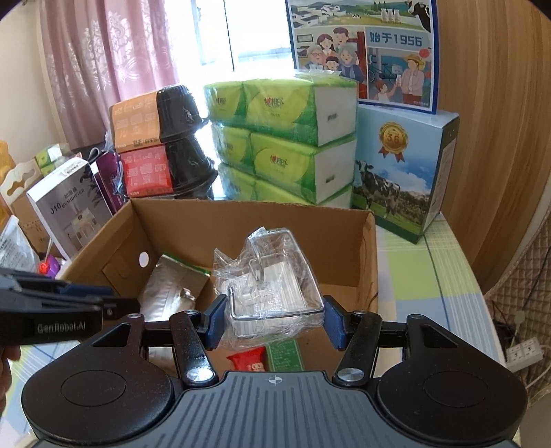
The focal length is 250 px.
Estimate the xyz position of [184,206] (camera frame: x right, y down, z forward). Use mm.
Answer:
(-116, -40, 313)

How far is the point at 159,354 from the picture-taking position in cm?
22.4

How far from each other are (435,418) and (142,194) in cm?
48.1

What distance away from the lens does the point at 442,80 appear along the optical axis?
33.7 centimetres

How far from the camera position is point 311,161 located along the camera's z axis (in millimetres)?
300

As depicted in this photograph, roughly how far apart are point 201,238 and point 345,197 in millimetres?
222

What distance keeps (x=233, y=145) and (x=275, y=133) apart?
0.384ft

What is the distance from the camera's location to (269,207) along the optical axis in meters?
0.281

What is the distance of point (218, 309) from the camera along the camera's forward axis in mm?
119

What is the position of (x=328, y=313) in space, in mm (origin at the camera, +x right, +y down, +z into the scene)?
(25, 35, 117)

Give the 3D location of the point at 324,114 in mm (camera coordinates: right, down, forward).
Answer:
(57, -142, 268)

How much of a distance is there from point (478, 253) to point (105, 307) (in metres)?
0.869

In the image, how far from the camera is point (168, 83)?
1067 mm

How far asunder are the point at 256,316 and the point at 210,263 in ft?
0.873

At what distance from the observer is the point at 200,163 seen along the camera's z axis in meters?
0.424

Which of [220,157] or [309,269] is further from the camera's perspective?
[220,157]

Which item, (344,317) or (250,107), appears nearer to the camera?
(344,317)

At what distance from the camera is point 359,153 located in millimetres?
375

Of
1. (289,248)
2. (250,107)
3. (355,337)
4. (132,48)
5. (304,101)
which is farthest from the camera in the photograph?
(132,48)

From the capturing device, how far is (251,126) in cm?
35.2

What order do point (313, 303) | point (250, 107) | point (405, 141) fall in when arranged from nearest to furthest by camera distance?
point (313, 303) → point (405, 141) → point (250, 107)

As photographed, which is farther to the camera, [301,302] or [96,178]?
[96,178]

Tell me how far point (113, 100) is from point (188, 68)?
47.2 centimetres
